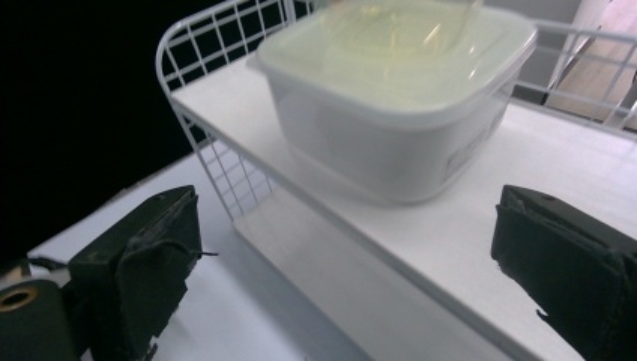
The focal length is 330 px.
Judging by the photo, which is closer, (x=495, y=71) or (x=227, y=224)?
(x=495, y=71)

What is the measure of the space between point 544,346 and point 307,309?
0.258 meters

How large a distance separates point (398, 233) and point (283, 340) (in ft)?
0.750

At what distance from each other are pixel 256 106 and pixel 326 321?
22.5 cm

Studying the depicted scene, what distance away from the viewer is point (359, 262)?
0.359 meters

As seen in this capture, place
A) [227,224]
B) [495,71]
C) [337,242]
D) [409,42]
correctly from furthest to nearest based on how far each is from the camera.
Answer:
[227,224]
[337,242]
[409,42]
[495,71]

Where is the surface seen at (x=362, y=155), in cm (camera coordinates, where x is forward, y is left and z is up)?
(15.8, -2.2, 1.2)

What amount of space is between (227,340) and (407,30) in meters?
0.326

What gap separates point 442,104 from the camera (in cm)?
12.8

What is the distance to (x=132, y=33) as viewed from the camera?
3.017 ft

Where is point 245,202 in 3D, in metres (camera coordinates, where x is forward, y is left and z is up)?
(0.460, 0.102, -0.031)

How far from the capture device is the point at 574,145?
0.615 ft

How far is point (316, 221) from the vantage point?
0.406 m

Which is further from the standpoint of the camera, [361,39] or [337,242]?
[337,242]

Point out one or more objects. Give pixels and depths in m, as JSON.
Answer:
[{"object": "tub", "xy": [391, 97], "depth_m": 0.135}]

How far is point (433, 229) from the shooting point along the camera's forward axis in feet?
0.521

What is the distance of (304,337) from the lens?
1.072 ft

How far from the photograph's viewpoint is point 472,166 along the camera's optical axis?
18.5cm
